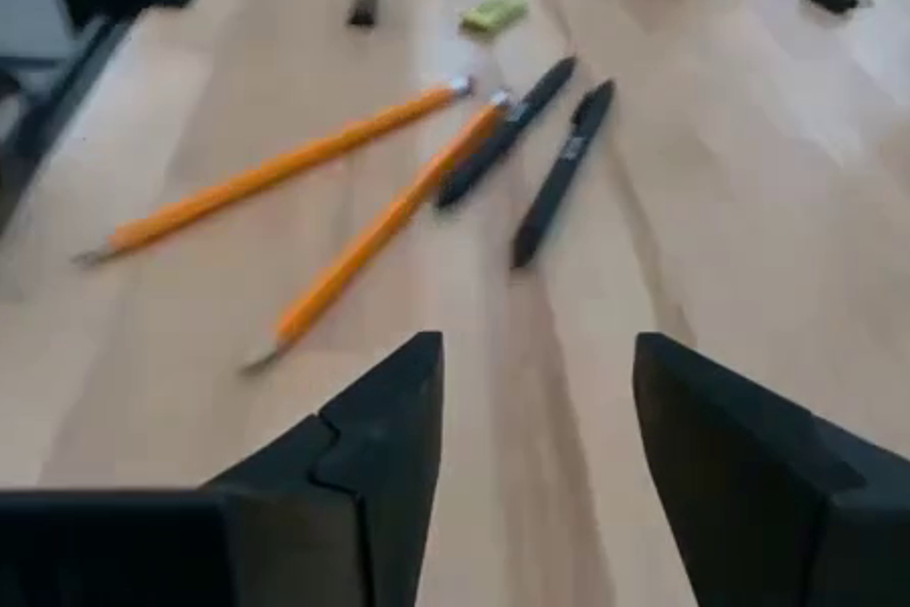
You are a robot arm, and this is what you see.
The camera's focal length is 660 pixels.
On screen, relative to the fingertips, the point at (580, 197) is higher.
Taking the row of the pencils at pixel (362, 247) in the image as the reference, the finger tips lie below it.
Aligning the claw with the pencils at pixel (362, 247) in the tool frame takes 0.049 metres left and 0.024 metres down.
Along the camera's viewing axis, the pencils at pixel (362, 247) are 0.225 metres out.
